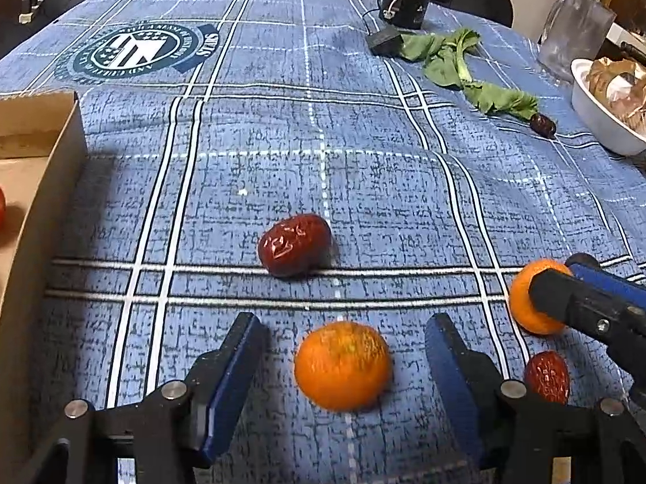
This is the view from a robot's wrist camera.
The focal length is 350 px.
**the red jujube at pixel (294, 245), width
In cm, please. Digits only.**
3

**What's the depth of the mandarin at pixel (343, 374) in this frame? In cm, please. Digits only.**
10

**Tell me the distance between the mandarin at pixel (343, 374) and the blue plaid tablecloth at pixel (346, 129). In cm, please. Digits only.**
15

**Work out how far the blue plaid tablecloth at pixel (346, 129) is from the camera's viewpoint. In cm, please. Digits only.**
21

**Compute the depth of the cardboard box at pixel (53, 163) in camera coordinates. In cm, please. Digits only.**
11

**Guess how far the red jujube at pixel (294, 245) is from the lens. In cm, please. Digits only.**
13

